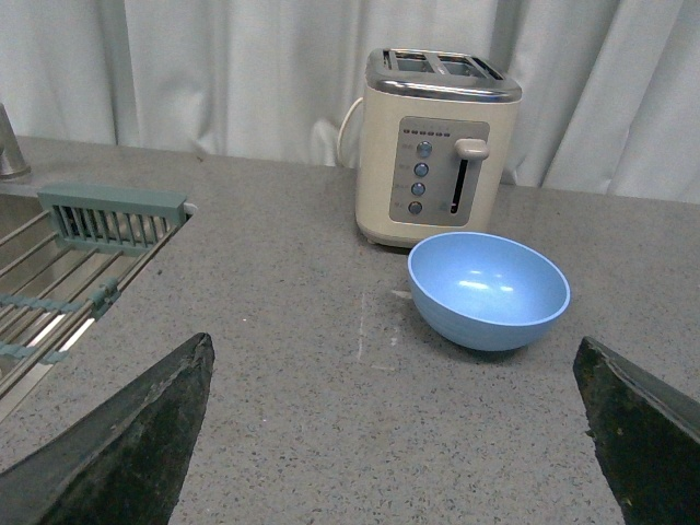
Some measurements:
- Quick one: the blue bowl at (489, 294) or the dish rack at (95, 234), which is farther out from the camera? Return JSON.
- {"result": "dish rack"}
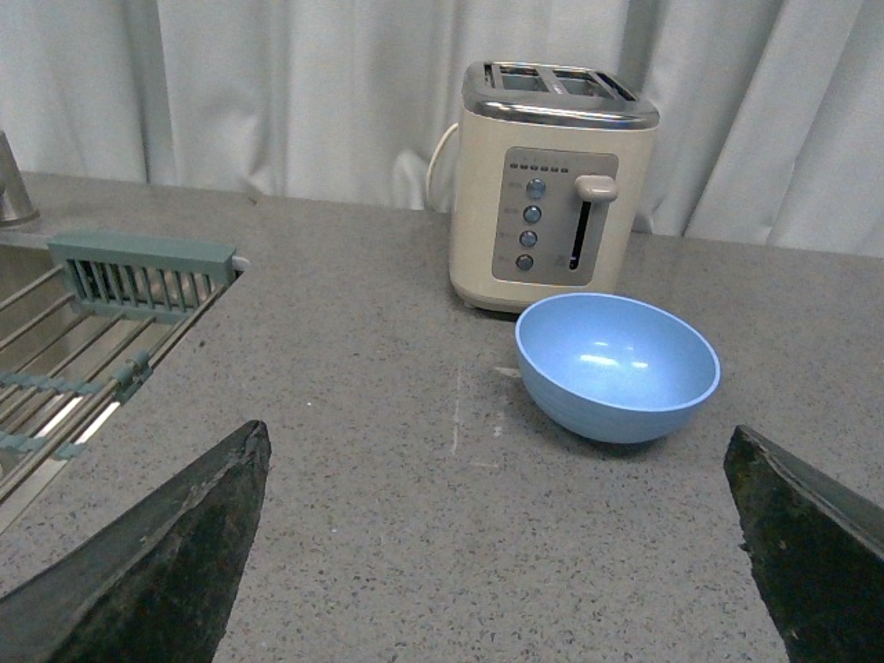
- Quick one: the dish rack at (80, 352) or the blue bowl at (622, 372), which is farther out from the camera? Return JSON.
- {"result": "dish rack"}
